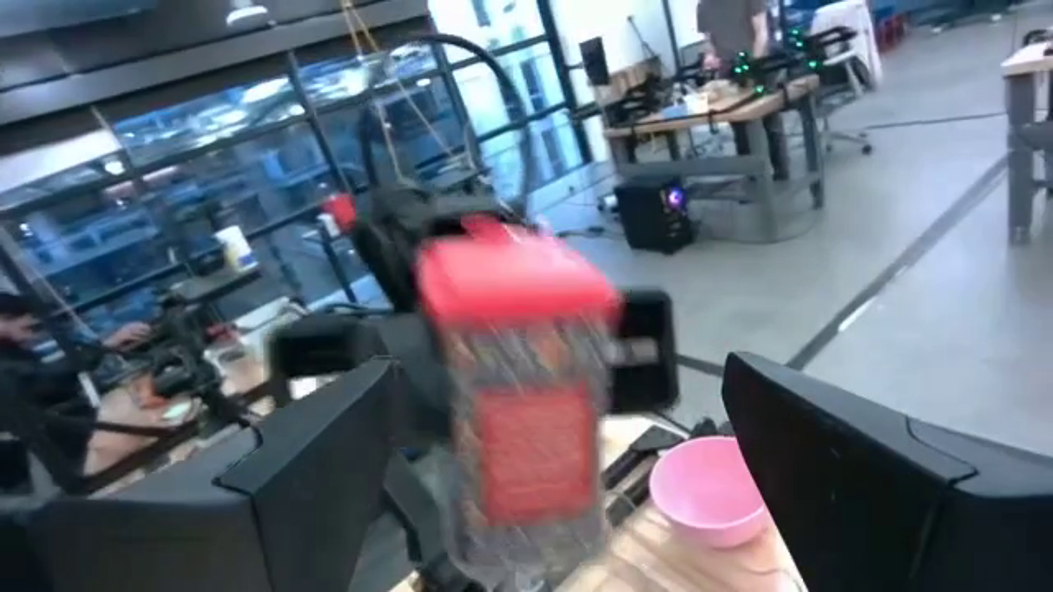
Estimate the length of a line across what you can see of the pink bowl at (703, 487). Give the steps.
Real span ~ 14.3 cm
Edge pixels: (682, 445), (728, 547)
Span in pixels = sqrt((728 - 682)**2 + (547 - 445)**2) = 112 px
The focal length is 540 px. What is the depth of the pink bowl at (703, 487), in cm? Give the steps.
Distance from the camera = focal length * real span / span in pixels = 540 * 14.3 / 112 = 68.9 cm
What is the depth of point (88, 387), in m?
2.189
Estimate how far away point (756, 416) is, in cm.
10.6
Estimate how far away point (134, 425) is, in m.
1.652
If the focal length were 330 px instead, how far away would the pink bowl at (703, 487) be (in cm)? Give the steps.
Distance from the camera = focal length * real span / span in pixels = 330 * 14.3 / 112 = 42.1 cm
